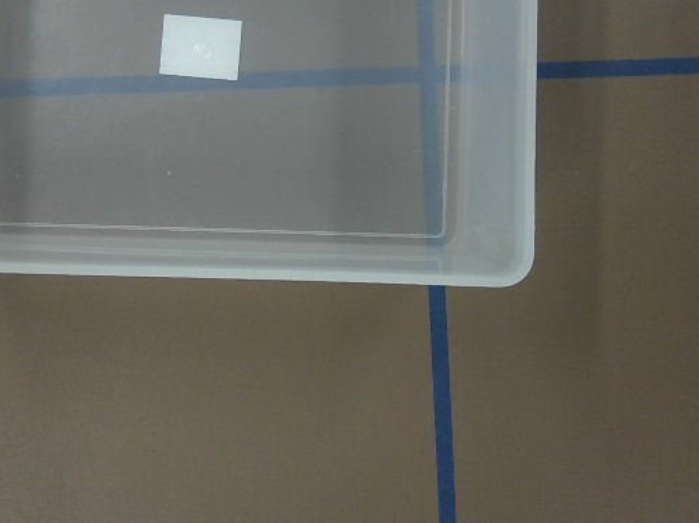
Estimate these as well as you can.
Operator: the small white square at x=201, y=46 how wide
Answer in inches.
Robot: approximately 1.8 inches
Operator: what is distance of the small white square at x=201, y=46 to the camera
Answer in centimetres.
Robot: approximately 37.4 centimetres
